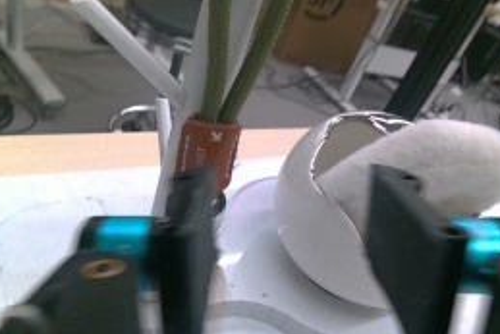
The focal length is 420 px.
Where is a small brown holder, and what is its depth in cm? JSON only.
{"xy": [209, 147], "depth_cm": 16.0}
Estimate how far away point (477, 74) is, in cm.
358.5
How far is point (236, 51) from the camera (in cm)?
15.1
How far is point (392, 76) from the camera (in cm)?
248.6
